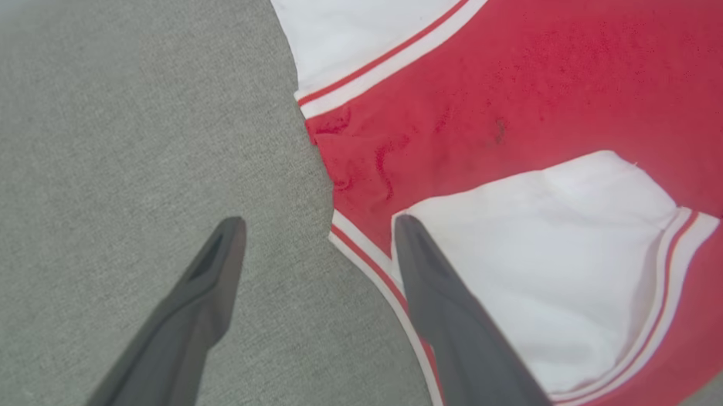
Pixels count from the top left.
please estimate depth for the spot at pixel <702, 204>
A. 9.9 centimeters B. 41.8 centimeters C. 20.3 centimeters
C.
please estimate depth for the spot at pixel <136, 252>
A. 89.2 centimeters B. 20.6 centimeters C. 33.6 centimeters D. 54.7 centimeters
B.
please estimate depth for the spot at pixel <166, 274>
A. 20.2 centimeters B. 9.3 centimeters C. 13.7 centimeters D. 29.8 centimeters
A.
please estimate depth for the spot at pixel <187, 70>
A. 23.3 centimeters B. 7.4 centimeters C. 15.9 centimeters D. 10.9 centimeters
A.
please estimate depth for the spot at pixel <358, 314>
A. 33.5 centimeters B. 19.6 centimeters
B.
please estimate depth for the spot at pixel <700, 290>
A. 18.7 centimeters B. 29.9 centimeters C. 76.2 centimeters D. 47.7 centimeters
A.
